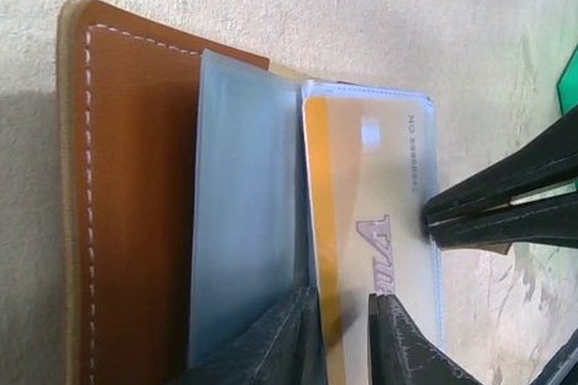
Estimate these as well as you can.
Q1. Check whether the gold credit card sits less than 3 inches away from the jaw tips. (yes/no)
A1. yes

